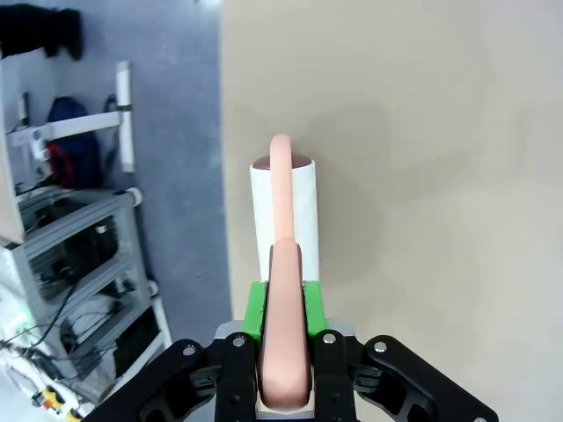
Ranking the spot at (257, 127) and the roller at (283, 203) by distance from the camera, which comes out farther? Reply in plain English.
The spot at (257, 127) is the more distant one.
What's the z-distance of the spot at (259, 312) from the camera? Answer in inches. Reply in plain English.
4.9 in from the camera.
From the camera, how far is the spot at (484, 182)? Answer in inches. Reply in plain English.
About 7.8 in.
